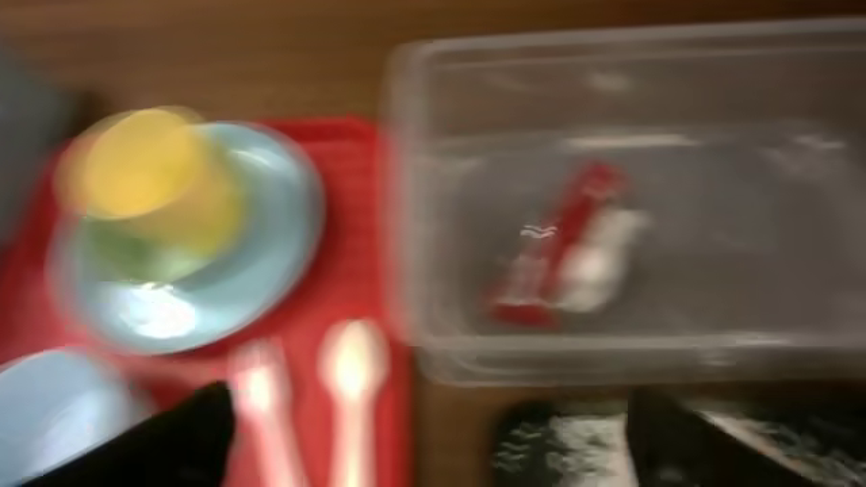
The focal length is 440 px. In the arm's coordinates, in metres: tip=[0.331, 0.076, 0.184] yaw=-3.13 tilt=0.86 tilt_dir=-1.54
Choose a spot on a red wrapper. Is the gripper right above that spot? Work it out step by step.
Red wrapper: pixel (550, 244)
Spot straight below the gripper: (437, 428)
Offset right in the image: about 0.072 m
Offset up in the image: about 0.107 m
Image right, in the arm's axes = (cos(yaw), sin(yaw)) = (cos(-3.13), sin(-3.13)) = (-1.000, -0.012)
Image up, in the arm's axes = (-sin(yaw), cos(yaw)) = (0.012, -1.000)
Move = offset right * image right + offset up * image up = 0.072 * (-1.000, -0.012) + 0.107 * (0.012, -1.000) = (-0.071, -0.108) m
Target = tip + move = (0.331, 0.076) + (-0.071, -0.108) = (0.260, -0.032) m
Distance to move = sqrt((-0.071)^2 + (-0.108)^2) = 0.129 m
Lined up (within 0.02 m)? 0.129 >= 0.02, so no
